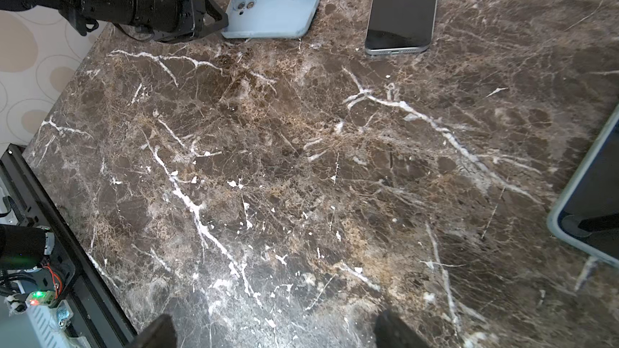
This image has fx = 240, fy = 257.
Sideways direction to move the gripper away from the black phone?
Left.
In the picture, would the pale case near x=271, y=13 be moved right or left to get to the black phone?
Right.
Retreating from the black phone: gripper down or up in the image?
Down.
